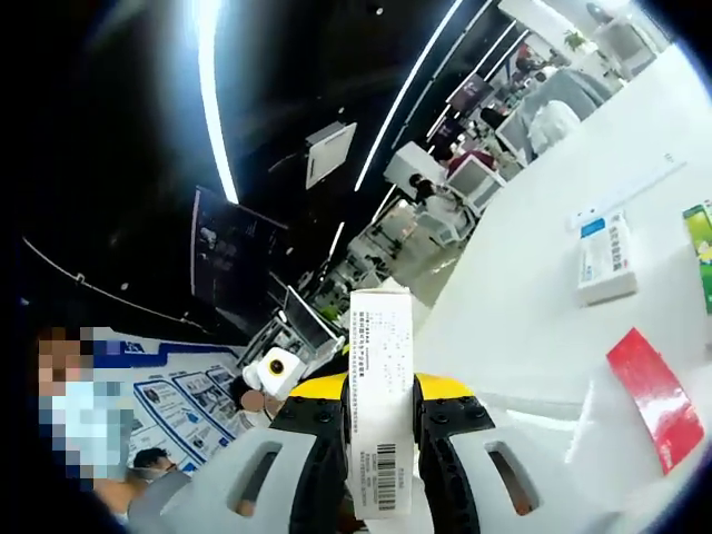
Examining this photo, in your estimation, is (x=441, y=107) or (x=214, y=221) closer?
(x=214, y=221)

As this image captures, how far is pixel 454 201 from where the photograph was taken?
260.5 centimetres

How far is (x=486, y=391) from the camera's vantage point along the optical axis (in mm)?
272

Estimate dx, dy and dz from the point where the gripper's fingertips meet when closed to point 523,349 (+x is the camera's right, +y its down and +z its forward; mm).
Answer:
(186, 52, 140)

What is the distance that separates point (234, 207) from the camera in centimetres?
62.6

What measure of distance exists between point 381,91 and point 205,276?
12.295 ft

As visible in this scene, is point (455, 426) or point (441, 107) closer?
point (455, 426)

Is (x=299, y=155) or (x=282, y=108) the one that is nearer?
(x=282, y=108)

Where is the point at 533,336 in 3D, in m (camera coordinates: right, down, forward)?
(0.212, 0.090, 0.267)

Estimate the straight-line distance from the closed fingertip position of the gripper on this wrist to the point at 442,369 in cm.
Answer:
33.1

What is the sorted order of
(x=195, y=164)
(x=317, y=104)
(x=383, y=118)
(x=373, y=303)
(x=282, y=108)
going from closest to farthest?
(x=373, y=303) < (x=195, y=164) < (x=282, y=108) < (x=317, y=104) < (x=383, y=118)

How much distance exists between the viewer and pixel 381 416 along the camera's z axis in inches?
3.62

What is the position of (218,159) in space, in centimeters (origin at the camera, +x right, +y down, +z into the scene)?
(-138.8, -96.4, 152.2)

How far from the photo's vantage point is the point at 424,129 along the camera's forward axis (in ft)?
15.64

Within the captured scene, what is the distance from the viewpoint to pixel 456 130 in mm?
2953

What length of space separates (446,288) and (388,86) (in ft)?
12.70

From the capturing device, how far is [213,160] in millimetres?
1643

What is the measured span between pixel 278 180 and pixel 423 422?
3.52 m

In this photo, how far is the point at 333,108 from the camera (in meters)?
2.63

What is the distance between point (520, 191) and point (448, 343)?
584mm

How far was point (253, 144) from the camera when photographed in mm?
2068

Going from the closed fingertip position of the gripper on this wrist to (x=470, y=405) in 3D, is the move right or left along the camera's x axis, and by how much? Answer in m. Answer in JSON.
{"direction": "right", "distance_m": 0.023}

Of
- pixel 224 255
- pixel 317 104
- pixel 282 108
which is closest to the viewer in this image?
pixel 224 255

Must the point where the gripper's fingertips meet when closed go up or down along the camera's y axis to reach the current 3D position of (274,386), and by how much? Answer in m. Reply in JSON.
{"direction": "down", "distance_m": 0.109}

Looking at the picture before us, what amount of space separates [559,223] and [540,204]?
161 mm

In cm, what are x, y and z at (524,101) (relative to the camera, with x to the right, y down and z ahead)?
(77.5, -90.5, 83.5)

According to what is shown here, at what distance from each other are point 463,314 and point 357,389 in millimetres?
453
